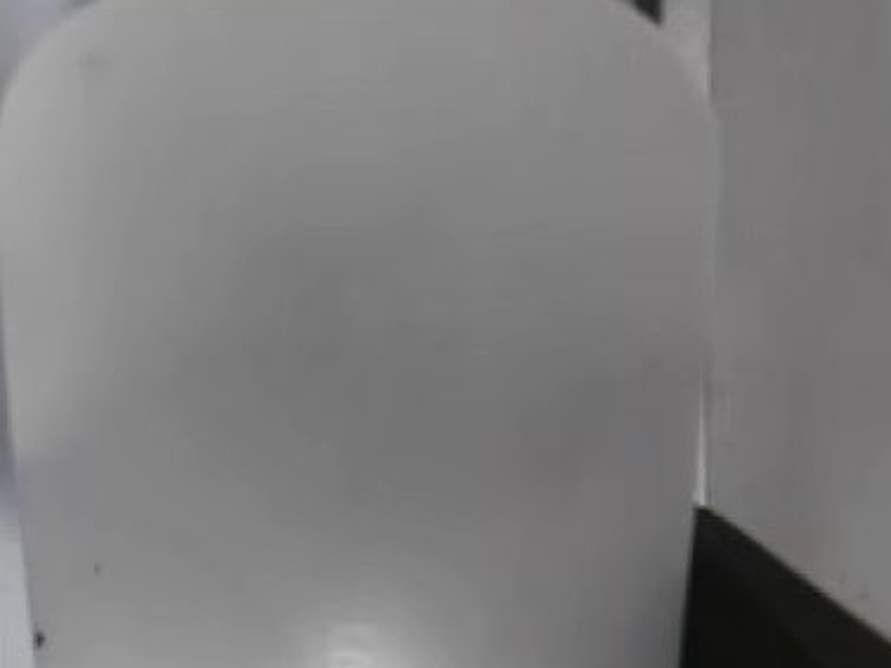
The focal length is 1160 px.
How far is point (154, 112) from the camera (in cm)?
10.1
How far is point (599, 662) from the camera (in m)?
0.110
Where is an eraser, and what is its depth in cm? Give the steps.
Pixel: (346, 298)
Edges: (15, 470), (696, 470)
Apparent span = 696 - 15 = 681 px
Real span ≈ 6.3 cm
Distance from the camera = focal length * real span / apparent span = 1160 * 6.3 / 681 = 10.7 cm
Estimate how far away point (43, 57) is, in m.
0.101
